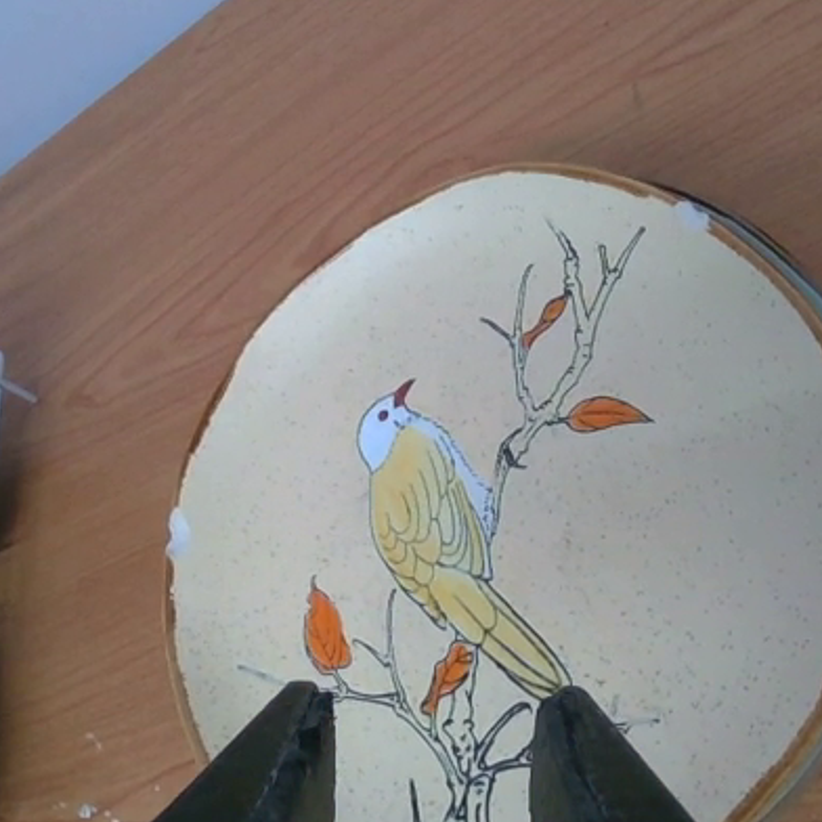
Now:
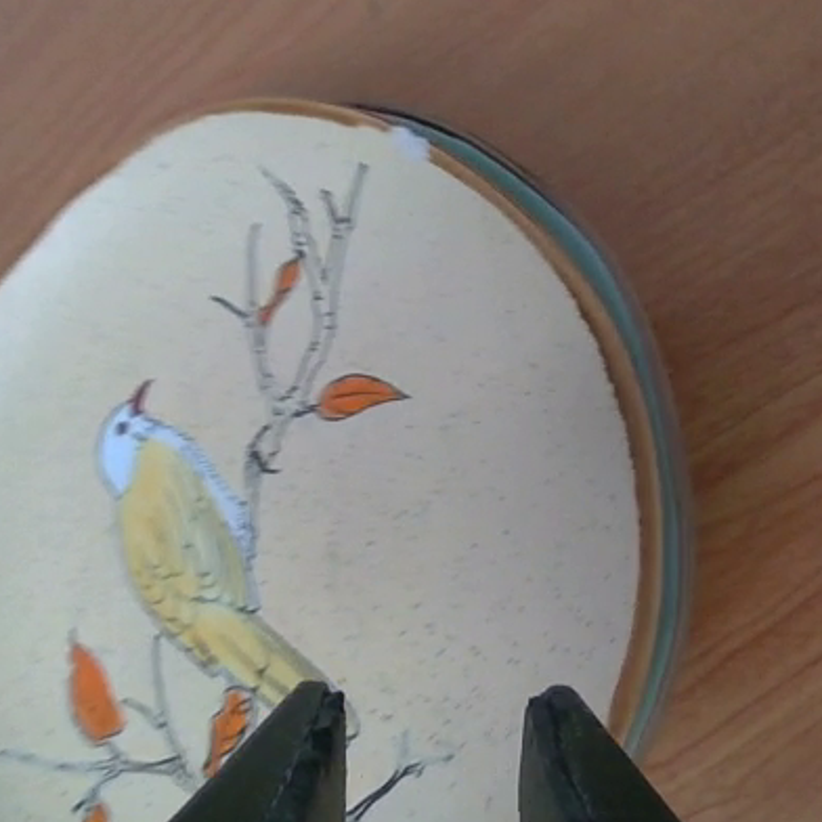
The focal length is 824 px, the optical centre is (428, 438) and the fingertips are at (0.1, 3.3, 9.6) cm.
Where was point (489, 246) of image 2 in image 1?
[750, 306]
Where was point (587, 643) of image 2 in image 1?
[802, 636]
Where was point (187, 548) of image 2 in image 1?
[433, 520]
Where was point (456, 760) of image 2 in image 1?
[662, 723]
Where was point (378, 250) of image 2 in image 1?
[642, 298]
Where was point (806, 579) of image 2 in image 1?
out of view
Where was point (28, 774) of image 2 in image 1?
[261, 688]
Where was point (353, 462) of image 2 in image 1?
[595, 468]
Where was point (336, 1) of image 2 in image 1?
[604, 89]
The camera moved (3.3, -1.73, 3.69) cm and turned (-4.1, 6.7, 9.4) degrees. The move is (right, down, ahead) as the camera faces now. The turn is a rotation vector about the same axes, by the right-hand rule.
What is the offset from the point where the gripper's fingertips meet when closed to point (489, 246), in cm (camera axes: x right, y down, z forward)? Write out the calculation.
Same point in image 1: (750, 306)
Lens distortion: small
With the camera's turn undone = (750, 306) rotated by (4.1, -6.7, -9.4) degrees = (618, 208)
Parallax in x = 618 - 489 = 129 px
Pixels from centre = 618 - 428 = 190 px
Depth = (focal length * move right - pixels from centre * move ahead) / parallax = (824 * 3.3 - 190 * 3.69) / 129 = (2719.2 - 701.1) / 129 = 2018.1 / 129 = 15.6 cm
Right of the camera = (x - centre x) * depth / focal length = (489 - 428) * 15.6 / 824 = 1.2 cm
Down from the camera = (y - centre y) * depth / focal length = (246 - 438) * 15.6 / 824 = -3.6 cm
From the fingertips = (right, down, depth) - fingertips = (1.2, -3.6, 15.6) - (0.1, 3.3, 9.6) = (1.1, -6.9, 6.0) cm
Between the fingers? no
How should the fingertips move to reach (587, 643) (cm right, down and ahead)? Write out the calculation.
Same point in image 1: (802, 636)
Lens distortion: small
With the camera's turn undone = (802, 636) rotated by (4.1, -6.7, -9.4) degrees = (709, 515)
Parallax in y = 515 - 643 = -128 px
Pixels from centre = 515 - 438 = 77 px
Depth = (focal length * move down - pixels from centre * move ahead) / parallax = (824 * (-1.73) - 77 * 3.69) / (-128) = (-1425.52 - 284.13) / (-128) = -1709.65 / (-128) = 13.4 cm
Right of the camera = (x - centre x) * depth / focal length = (587 - 428) * 13.4 / 824 = 2.6 cm
Down from the camera = (y - centre y) * depth / focal length = (643 - 438) * 13.4 / 824 = 3.3 cm
From the fingertips = (right, down, depth) - fingertips = (2.6, 3.3, 13.4) - (0.1, 3.3, 9.6) = (2.5, 0.0, 3.8) cm
Between the fingers? no
